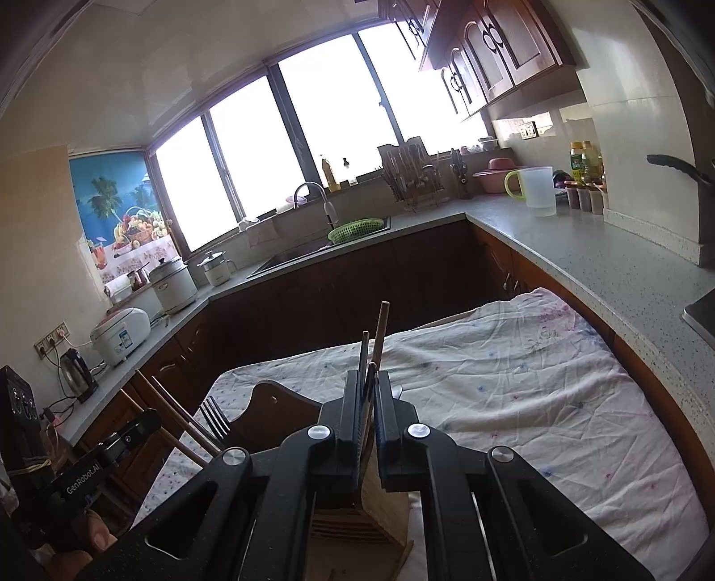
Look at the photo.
Q: Seen from the camera, which is farther off, the spot at pixel (410,79) or the spot at pixel (416,466)?
A: The spot at pixel (410,79)
Q: Tell me which of the spot at pixel (515,397) and the spot at pixel (343,350) sits nearer to the lens.
A: The spot at pixel (515,397)
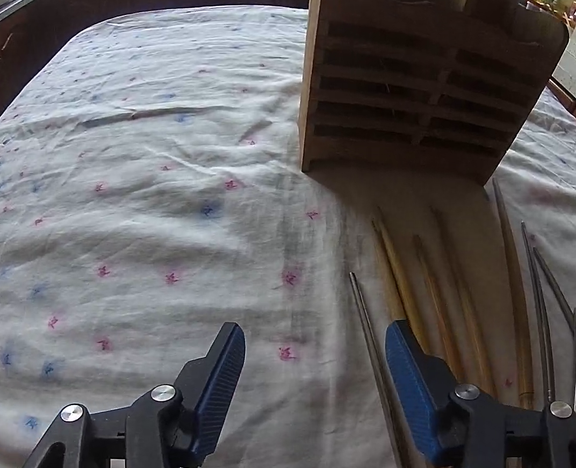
Q: Seen from the camera, which is farther off, the spot at pixel (168,135) or the spot at pixel (188,433)?
A: The spot at pixel (168,135)
Q: Tell me which of the spot at pixel (300,34) and the spot at pixel (339,277) sits nearer to the lens.
A: The spot at pixel (339,277)
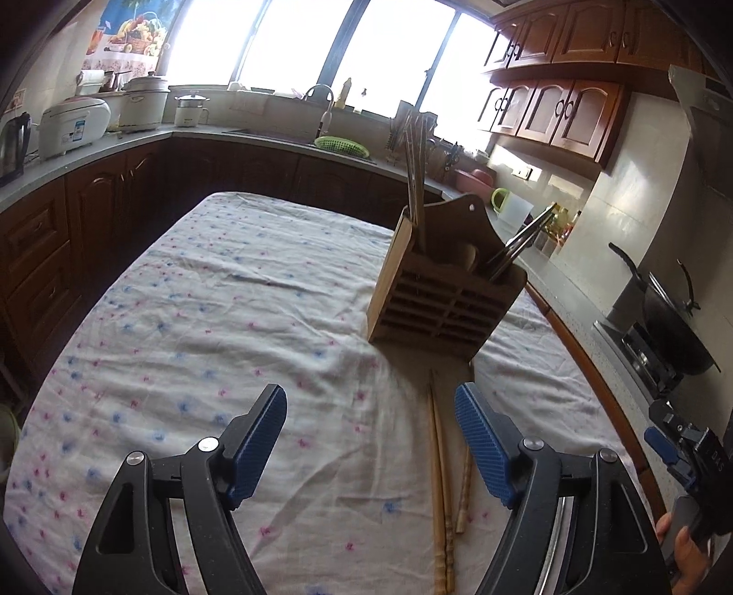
Q: Seen from the camera, which is farther off, the spot at pixel (406,78) or the spot at pixel (271,525)?
A: The spot at pixel (406,78)
Q: Tell me which of the spot at pixel (347,394) and the spot at pixel (288,186) sits nearer to the lens.
A: The spot at pixel (347,394)
